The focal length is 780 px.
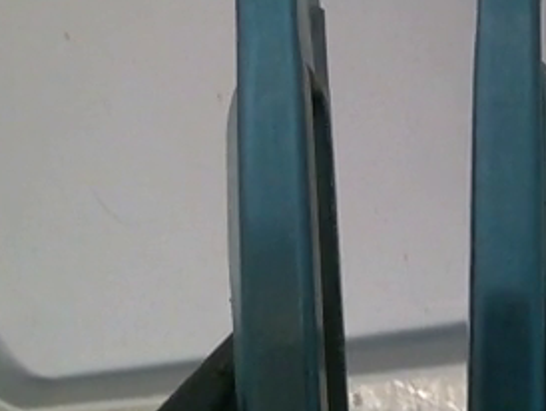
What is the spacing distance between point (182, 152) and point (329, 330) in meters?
0.18

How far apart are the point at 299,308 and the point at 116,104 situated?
205 millimetres

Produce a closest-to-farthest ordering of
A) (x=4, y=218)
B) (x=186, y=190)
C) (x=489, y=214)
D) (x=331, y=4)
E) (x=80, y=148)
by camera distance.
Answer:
(x=489, y=214) < (x=331, y=4) < (x=186, y=190) < (x=80, y=148) < (x=4, y=218)

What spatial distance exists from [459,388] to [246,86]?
16.4 centimetres

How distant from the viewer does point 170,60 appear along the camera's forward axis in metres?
0.25

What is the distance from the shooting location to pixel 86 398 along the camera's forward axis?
31.0 cm

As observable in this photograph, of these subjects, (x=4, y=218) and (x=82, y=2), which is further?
(x=4, y=218)

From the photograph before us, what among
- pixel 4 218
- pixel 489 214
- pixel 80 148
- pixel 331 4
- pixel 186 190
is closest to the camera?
pixel 489 214

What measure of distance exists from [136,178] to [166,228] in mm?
20

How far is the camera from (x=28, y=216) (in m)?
0.31

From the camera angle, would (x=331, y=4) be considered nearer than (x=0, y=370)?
Yes

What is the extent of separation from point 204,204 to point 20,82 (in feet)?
0.30

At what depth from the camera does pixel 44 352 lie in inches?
12.66

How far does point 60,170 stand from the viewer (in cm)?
29.4

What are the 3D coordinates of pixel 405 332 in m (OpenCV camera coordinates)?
(0.038, 0.036, 0.226)

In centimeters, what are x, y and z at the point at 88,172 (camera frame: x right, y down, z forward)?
(-6.3, -1.2, 28.6)

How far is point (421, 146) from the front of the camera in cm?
20.8

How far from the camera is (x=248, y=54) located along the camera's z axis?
3.23 inches

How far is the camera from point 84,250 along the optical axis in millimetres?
296

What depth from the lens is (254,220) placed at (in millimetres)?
81

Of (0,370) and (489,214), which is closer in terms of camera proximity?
(489,214)

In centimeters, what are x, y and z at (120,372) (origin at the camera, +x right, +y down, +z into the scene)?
(-5.3, 5.8, 29.9)

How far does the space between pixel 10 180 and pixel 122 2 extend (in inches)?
3.55
